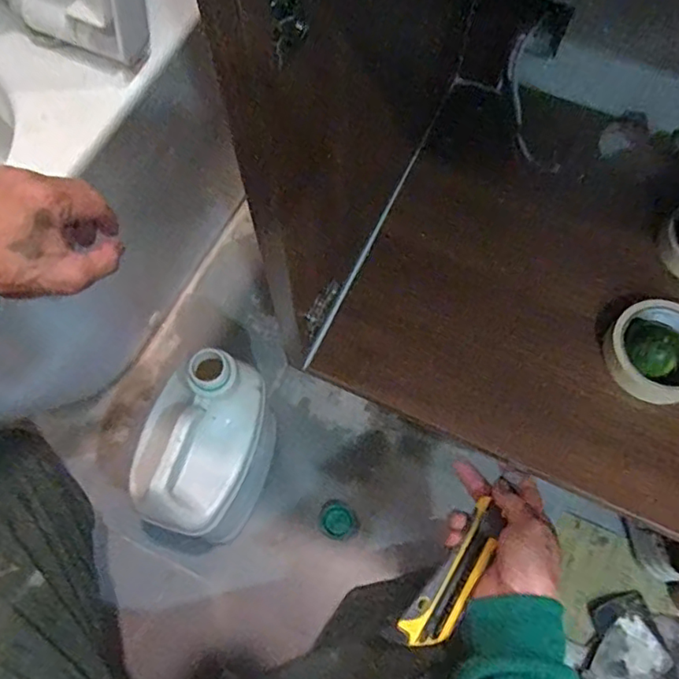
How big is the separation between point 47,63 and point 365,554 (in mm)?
626

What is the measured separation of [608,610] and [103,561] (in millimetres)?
611

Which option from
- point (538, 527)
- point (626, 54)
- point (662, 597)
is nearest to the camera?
point (538, 527)

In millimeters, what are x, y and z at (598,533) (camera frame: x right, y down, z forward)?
(325, 244, 742)

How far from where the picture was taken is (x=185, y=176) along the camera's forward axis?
0.690 m

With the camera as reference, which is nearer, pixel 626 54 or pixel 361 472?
pixel 626 54

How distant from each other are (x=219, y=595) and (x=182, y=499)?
0.223 m

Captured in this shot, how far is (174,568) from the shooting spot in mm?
724

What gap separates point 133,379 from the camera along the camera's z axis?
2.732 ft

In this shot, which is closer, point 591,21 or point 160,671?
point 591,21

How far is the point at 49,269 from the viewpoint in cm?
41.2

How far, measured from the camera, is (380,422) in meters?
0.803

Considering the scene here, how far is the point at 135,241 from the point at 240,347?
25.0 centimetres

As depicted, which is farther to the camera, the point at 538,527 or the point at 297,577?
the point at 297,577

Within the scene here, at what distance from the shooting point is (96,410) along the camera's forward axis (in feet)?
2.651

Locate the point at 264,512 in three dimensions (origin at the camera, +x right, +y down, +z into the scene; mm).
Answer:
(-96, 221, 755)

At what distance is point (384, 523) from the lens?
0.750 metres

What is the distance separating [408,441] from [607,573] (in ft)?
0.943

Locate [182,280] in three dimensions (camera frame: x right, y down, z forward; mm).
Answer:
(-227, -86, 854)

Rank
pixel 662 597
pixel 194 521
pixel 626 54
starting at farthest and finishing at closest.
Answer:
pixel 662 597 → pixel 626 54 → pixel 194 521

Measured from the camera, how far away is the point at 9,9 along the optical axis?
0.512m

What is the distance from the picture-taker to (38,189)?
0.397m

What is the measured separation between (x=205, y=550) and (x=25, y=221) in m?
0.483
